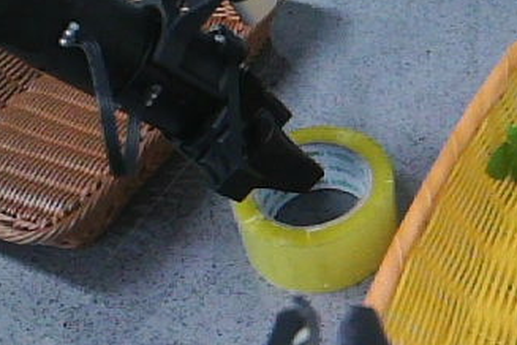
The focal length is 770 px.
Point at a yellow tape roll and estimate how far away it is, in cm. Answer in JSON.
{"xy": [331, 255], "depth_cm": 49.0}
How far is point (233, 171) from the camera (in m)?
0.443
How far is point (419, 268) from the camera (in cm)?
44.9
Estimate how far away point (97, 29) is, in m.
0.389
